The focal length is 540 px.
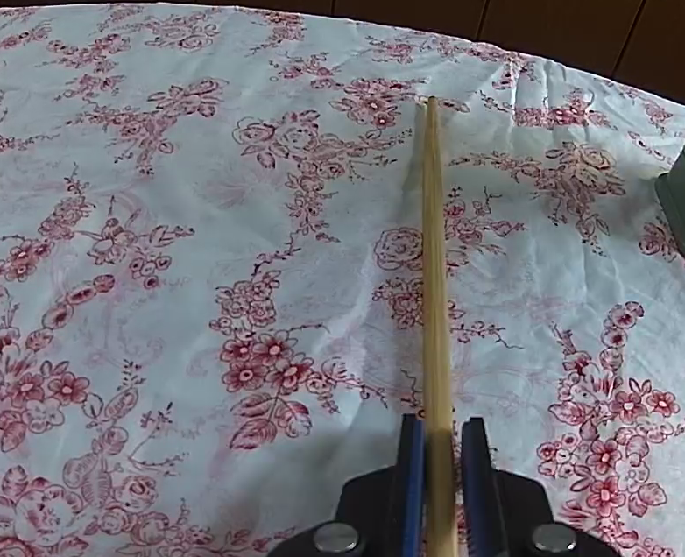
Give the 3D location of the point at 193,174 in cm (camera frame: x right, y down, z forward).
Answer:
(-5.4, -3.7, 18.6)

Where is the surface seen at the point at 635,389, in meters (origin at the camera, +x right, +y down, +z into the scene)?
(0.086, 0.033, 0.141)

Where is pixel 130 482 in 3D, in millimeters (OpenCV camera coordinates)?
(-52, 47, 115)

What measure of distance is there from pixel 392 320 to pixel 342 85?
131 mm

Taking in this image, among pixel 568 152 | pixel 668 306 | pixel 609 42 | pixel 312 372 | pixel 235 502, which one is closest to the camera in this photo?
pixel 235 502

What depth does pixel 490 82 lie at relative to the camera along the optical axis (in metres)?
0.253

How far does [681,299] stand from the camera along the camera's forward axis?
16.7 cm

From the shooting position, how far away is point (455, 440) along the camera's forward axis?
0.126m

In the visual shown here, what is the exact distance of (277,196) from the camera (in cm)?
18.2

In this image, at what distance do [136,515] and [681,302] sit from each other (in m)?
0.185

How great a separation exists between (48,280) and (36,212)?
35mm

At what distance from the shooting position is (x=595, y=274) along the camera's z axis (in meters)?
0.171

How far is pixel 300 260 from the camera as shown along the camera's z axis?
0.538 feet

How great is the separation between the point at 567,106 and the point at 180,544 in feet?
0.831

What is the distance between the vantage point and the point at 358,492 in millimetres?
89

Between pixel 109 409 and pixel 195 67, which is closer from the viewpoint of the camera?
pixel 109 409

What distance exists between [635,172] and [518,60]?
4.02 inches

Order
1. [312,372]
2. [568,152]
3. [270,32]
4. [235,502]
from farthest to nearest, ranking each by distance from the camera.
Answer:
1. [270,32]
2. [568,152]
3. [312,372]
4. [235,502]

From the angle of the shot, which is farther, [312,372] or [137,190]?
[137,190]

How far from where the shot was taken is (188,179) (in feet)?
0.606

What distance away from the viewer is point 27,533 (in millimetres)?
103

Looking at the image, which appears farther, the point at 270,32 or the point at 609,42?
the point at 609,42

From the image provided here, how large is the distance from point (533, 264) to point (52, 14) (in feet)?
1.088
